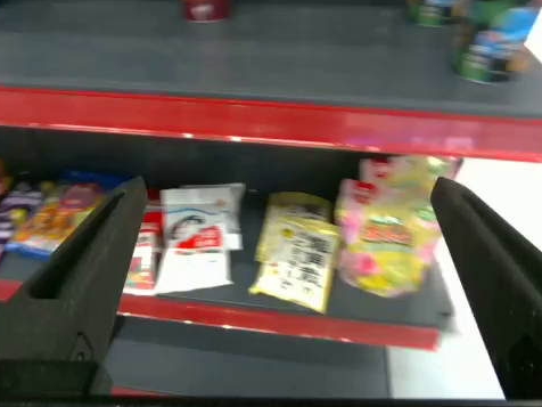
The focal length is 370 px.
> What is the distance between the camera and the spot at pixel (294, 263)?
approximately 69.6 centimetres
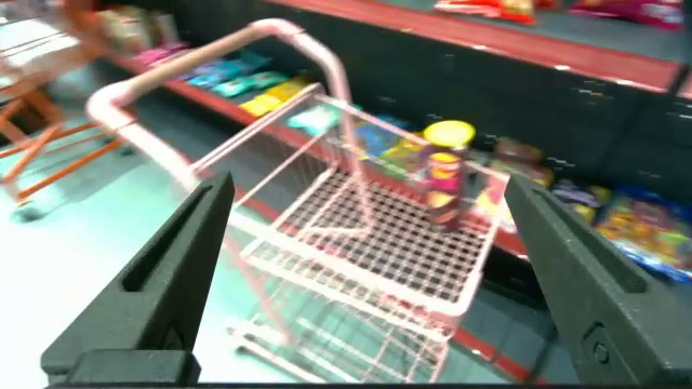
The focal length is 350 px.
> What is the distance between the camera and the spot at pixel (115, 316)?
approximately 7.1 centimetres
